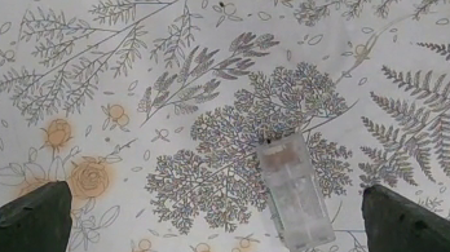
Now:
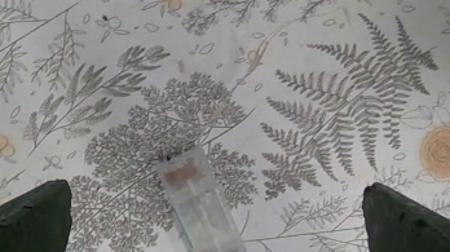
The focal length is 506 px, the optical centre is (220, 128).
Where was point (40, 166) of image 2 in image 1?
[150, 136]
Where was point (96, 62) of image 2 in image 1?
[209, 45]
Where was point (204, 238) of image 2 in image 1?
[296, 222]
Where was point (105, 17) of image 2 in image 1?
[221, 3]
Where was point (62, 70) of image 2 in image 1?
[178, 50]
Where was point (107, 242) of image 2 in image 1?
[204, 214]
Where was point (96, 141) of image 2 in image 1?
[202, 119]
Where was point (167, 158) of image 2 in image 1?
[267, 141]
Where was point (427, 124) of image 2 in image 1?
out of view
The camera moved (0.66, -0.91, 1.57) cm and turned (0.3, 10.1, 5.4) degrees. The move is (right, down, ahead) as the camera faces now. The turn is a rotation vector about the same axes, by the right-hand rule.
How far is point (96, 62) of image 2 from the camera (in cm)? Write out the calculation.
Match in image 1: (209, 45)
Lens distortion: small
Without the rotation = (209, 45) rotated by (-0.3, -10.1, -5.4) degrees = (111, 52)
Parallax in x = 111 − 96 = 15 px
Pixels from centre = 111 − 220 = -109 px
Depth = (focal length × move right − pixels from centre × move ahead) ÷ parallax = (506 × 0.66 − (-109) × 1.57) ÷ 15 = (333.96 − (-171.13)) ÷ 15 = 505.09 ÷ 15 = 33.7 cm
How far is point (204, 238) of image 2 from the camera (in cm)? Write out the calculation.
Match in image 1: (296, 222)
Lens distortion: small
Without the rotation = (296, 222) rotated by (-0.3, -10.1, -5.4) degrees = (215, 220)
Parallax in y = 220 − 238 = -18 px
Pixels from centre = 220 − 128 = 92 px
Depth = (focal length × move down − pixels from centre × move ahead) ÷ parallax = (506 × (-0.91) − 92 × 1.57) ÷ (-18) = (-460.46 − 144.44) ÷ (-18) = -604.9 ÷ (-18) = 33.6 cm
